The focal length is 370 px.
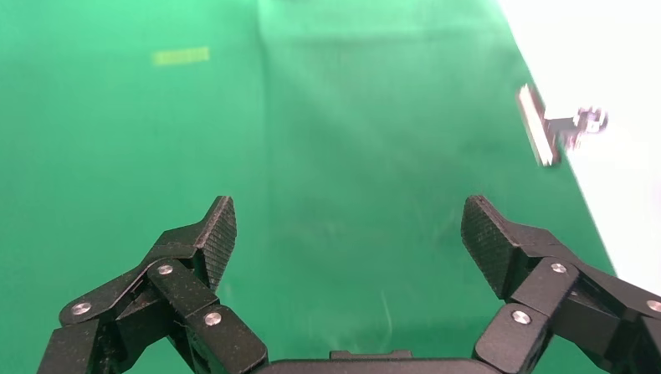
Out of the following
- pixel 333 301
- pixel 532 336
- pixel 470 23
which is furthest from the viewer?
pixel 470 23

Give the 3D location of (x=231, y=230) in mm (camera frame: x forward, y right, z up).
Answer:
(141, -38, -17)

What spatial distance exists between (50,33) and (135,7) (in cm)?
8.0

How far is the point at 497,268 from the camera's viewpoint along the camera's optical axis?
119mm

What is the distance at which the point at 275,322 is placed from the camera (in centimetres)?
24.4

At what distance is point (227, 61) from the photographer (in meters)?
0.332

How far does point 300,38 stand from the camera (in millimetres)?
347

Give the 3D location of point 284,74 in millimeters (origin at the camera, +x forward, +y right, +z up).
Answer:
(329, -42, 102)

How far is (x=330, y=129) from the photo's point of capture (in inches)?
12.09

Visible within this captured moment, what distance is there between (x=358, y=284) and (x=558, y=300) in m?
0.181

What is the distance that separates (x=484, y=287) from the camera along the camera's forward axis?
260 millimetres

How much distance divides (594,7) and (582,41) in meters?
0.055

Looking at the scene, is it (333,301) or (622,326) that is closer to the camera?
(622,326)

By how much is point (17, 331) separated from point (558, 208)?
394 millimetres

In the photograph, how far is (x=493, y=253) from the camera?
123 mm

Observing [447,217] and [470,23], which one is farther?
[470,23]

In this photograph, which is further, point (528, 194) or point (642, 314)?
point (528, 194)

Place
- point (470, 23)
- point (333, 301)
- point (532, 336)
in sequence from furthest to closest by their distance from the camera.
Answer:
point (470, 23) → point (333, 301) → point (532, 336)

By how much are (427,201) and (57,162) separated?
11.50 inches

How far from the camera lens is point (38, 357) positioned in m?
0.229

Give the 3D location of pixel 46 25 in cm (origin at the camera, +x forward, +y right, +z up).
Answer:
(34.0, -26.8, 15.2)

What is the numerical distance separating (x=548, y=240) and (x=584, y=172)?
240mm

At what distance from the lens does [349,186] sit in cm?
28.7
